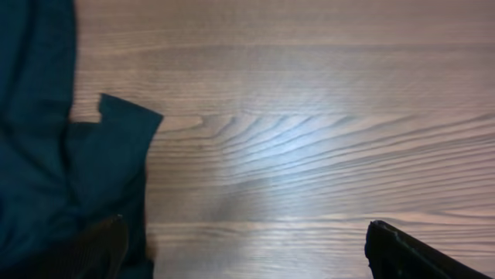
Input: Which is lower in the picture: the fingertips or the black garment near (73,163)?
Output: The fingertips are lower in the picture.
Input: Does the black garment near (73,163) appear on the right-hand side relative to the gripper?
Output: no
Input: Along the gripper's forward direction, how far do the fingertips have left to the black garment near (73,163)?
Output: It's 15.7 cm.
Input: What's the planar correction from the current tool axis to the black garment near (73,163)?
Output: You'd move 18.7 cm left and 6.7 cm down.
